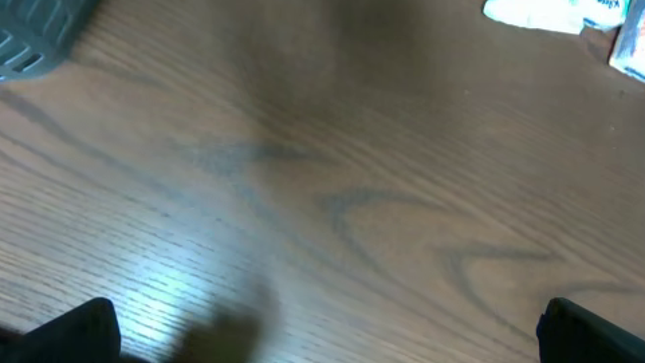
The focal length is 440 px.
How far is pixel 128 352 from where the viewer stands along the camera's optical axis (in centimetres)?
31.6

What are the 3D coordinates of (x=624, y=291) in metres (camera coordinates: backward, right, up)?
(-0.386, 0.270, -0.098)

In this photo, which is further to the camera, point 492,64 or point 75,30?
point 492,64

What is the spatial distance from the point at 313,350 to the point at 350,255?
7.8cm

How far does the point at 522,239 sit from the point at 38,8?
0.379m

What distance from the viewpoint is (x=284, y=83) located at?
340mm

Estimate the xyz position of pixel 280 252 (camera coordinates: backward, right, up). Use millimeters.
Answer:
(-336, -32, -54)

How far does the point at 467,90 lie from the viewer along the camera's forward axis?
1.201 ft

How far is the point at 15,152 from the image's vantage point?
30.7cm

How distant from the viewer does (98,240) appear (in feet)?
1.033

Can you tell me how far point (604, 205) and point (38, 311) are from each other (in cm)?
46.4

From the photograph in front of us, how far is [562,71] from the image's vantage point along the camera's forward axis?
0.382 metres

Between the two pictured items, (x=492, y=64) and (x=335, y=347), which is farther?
(x=492, y=64)

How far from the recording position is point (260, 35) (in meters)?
0.338

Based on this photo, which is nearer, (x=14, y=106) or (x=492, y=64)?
(x=14, y=106)

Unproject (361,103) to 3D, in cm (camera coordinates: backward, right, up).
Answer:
(-35.0, 3.1, 6.3)

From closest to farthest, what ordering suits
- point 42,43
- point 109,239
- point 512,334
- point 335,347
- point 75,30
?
1. point 42,43
2. point 75,30
3. point 109,239
4. point 335,347
5. point 512,334

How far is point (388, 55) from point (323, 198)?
0.129 m

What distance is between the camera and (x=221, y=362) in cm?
32.7

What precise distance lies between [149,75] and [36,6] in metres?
0.101

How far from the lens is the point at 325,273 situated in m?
0.342

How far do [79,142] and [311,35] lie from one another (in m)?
0.192

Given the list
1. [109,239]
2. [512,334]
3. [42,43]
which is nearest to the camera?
[42,43]
